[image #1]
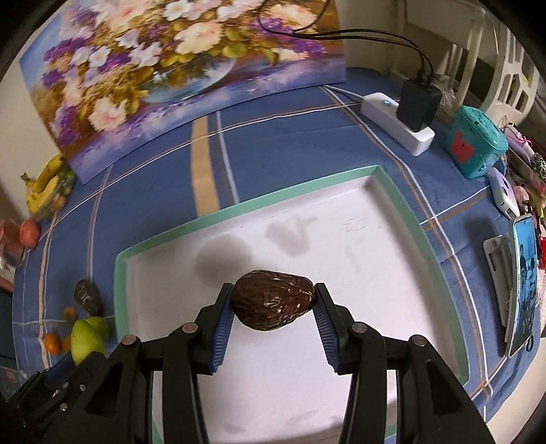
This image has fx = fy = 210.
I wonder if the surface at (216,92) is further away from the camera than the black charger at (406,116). yes
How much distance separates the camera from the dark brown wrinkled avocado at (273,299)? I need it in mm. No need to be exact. 96mm
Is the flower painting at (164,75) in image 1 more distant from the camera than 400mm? no
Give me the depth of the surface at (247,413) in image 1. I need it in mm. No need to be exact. 132mm
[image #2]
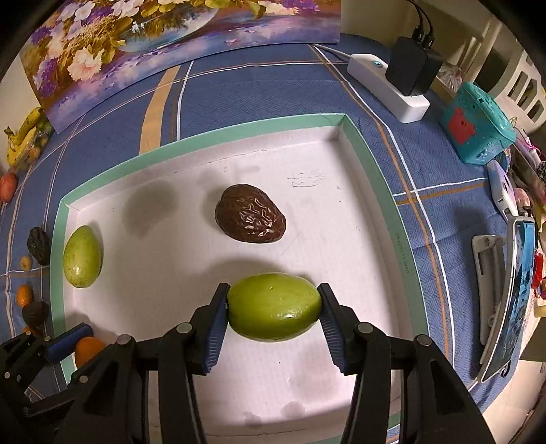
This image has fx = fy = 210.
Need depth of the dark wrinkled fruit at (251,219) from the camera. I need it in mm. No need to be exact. 122mm
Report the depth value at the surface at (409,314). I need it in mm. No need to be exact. 111mm
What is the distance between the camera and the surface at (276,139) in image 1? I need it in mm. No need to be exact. 253mm
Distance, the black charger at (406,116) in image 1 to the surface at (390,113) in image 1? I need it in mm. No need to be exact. 30mm
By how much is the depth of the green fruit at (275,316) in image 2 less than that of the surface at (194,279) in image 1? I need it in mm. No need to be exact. 99mm
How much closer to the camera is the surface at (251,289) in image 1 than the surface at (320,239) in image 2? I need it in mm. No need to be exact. 43mm
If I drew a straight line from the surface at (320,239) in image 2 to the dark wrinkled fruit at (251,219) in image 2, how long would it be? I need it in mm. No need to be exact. 52mm
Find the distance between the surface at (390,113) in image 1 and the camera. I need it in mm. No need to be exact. 223mm
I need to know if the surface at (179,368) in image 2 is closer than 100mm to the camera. yes
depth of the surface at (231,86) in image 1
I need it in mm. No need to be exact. 284mm
